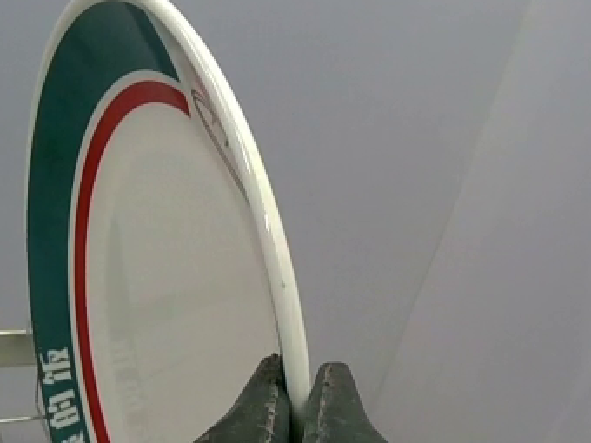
**Question:** Is point (527, 289) in excess of 2000 mm from the lens? Return a boolean.
**Answer:** False

**Question:** Answer this for the image: point (433, 56) closer to the camera than point (115, 344)? Return a boolean.
**Answer:** False

**Question:** What depth does the camera see point (468, 94) at? (Unit: mm) Roughly is fine.
**Answer:** 758

**Question:** Let me check the distance from point (188, 273) to point (280, 369). (Unit: mm) Roughly is fine.
**Answer:** 66

**Question:** Check: point (280, 369) nearer than 260 mm to camera? Return a boolean.
**Answer:** True

